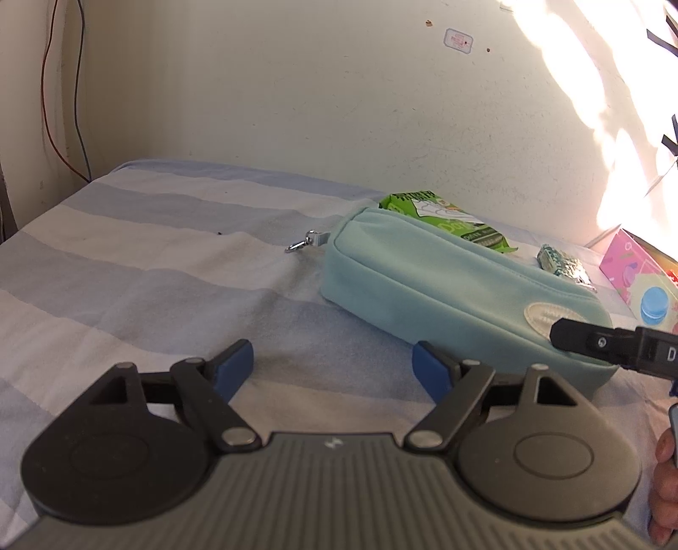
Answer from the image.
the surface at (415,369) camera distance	0.128 m
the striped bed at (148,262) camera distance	0.203 m
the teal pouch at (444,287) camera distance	0.159 m
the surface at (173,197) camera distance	0.289 m
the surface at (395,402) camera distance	0.148 m
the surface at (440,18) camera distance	0.260 m
